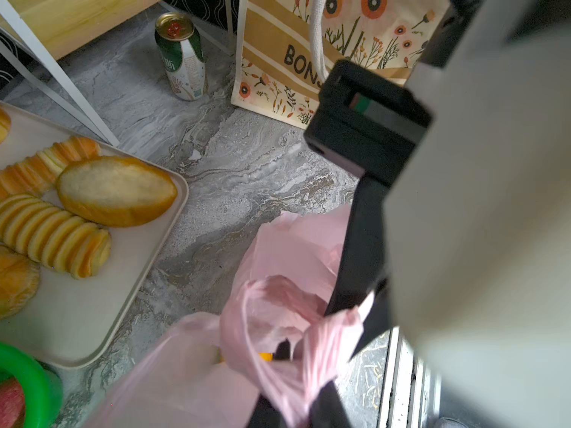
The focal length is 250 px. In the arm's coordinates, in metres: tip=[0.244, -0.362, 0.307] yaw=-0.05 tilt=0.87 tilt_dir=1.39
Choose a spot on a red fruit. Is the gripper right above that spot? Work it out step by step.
Red fruit: pixel (0, 408)
Where the gripper would land: (266, 333)
Gap right in the picture ≈ -0.257 m
Gap up in the picture ≈ -0.057 m
Picture right, in the arm's axes = (cos(yaw), sin(yaw)) = (cos(-0.05), sin(-0.05)) = (0.999, -0.050)
Picture up, in the arm's axes = (-sin(yaw), cos(yaw)) = (0.050, 0.999)
Move = gap right × picture right + gap up × picture up = -0.257 × (0.999, -0.050) + (-0.057) × (0.050, 0.999) = (-0.260, -0.044) m
Target = tip + move = (0.244, -0.362) + (-0.260, -0.044) = (-0.016, -0.406) m
Distance to move = √((-0.260)² + (-0.044)²) = 0.264 m
Lined up (within 0.02 m)? 0.264 ≥ 0.02, so no
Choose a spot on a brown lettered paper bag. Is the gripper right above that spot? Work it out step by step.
Brown lettered paper bag: pixel (377, 33)
Where the gripper would land: (266, 333)
Gap right in the picture ≈ 0.107 m
Gap up in the picture ≈ 0.299 m
Picture right, in the arm's axes = (cos(yaw), sin(yaw)) = (cos(-0.05), sin(-0.05)) = (0.999, -0.050)
Picture up, in the arm's axes = (-sin(yaw), cos(yaw)) = (0.050, 0.999)
Move = gap right × picture right + gap up × picture up = 0.107 × (0.999, -0.050) + 0.299 × (0.050, 0.999) = (0.122, 0.293) m
Target = tip + move = (0.244, -0.362) + (0.122, 0.293) = (0.366, -0.069) m
Distance to move = √(0.122² + 0.293²) = 0.317 m
Lined up (within 0.02 m)? 0.317 ≥ 0.02, so no
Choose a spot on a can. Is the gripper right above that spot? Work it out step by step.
Can: pixel (176, 32)
Where the gripper would land: (266, 333)
Gap right in the picture ≈ -0.152 m
Gap up in the picture ≈ 0.386 m
Picture right, in the arm's axes = (cos(yaw), sin(yaw)) = (cos(-0.05), sin(-0.05)) = (0.999, -0.050)
Picture up, in the arm's axes = (-sin(yaw), cos(yaw)) = (0.050, 0.999)
Move = gap right × picture right + gap up × picture up = -0.152 × (0.999, -0.050) + 0.386 × (0.050, 0.999) = (-0.133, 0.393) m
Target = tip + move = (0.244, -0.362) + (-0.133, 0.393) = (0.111, 0.031) m
Distance to move = √((-0.133)² + 0.393²) = 0.415 m
Lined up (within 0.02 m)? 0.415 ≥ 0.02, so no
